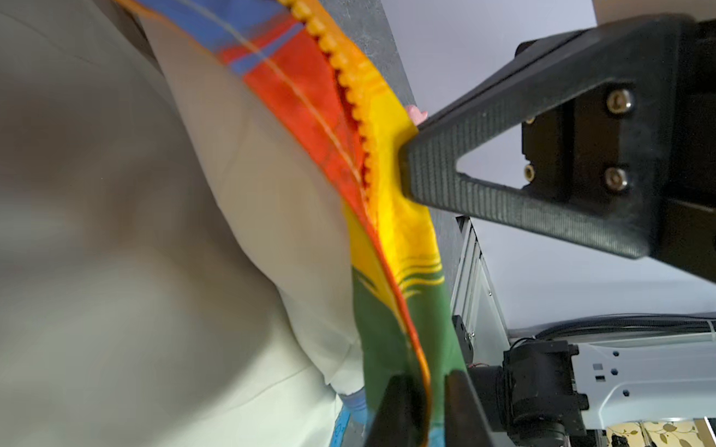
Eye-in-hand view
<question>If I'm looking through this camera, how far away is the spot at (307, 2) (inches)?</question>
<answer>Close to 2.6 in.</answer>
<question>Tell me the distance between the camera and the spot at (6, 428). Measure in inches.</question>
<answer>It's roughly 5.2 in from the lens.</answer>
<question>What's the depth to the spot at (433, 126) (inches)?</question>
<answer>Its depth is about 3.5 in.</answer>
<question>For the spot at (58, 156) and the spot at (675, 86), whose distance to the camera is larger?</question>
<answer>I'd go with the spot at (58, 156).</answer>
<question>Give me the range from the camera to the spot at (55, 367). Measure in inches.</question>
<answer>About 5.6 in from the camera.</answer>
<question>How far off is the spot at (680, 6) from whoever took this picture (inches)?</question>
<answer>The camera is 3.2 in from the spot at (680, 6).</answer>
